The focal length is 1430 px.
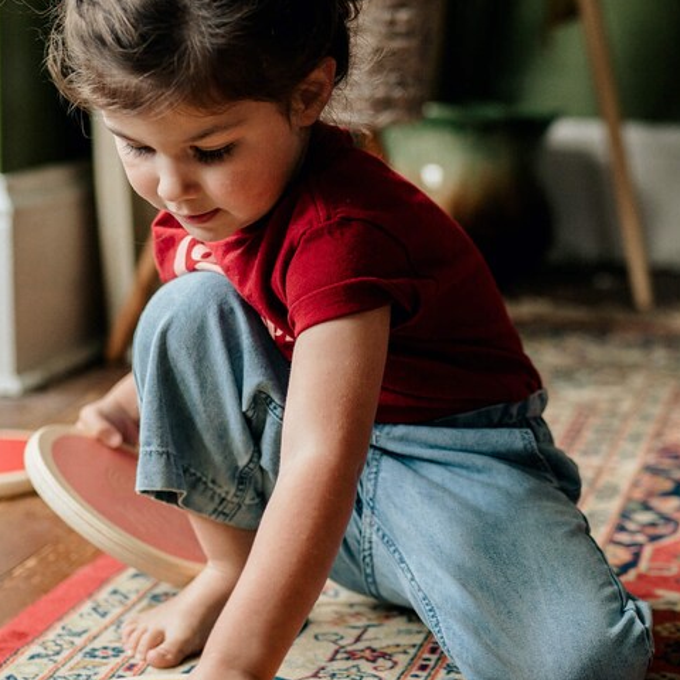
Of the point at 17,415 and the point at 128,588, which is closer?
the point at 128,588

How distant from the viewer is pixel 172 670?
115 centimetres

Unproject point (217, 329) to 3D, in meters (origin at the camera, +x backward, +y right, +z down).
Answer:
(-1.14, -0.10, -0.01)

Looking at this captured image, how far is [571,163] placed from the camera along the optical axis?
3.02 meters

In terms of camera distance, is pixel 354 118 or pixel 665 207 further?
pixel 665 207

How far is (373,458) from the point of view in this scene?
1169 millimetres

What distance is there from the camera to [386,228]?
40.8 inches

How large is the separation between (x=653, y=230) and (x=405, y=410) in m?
1.95

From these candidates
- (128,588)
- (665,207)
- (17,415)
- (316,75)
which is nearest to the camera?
(316,75)

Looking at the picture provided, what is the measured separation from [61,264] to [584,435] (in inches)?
32.8

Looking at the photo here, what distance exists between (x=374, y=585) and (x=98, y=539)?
0.76 feet

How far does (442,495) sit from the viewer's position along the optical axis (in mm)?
1122

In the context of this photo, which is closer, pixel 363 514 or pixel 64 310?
pixel 363 514

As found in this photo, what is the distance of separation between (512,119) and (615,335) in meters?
0.52

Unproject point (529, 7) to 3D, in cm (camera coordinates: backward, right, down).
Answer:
(-300, 40, -70)

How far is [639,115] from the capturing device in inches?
117

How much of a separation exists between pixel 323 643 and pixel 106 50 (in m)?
0.52

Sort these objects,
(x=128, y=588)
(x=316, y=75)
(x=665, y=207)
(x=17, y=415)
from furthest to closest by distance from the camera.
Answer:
(x=665, y=207), (x=17, y=415), (x=128, y=588), (x=316, y=75)

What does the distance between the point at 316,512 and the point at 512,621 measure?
0.23 meters

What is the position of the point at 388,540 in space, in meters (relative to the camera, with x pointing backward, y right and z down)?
(-1.15, 0.04, 0.16)

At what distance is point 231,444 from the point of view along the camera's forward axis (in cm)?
116

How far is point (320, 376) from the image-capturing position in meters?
0.96

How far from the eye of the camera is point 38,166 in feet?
6.97
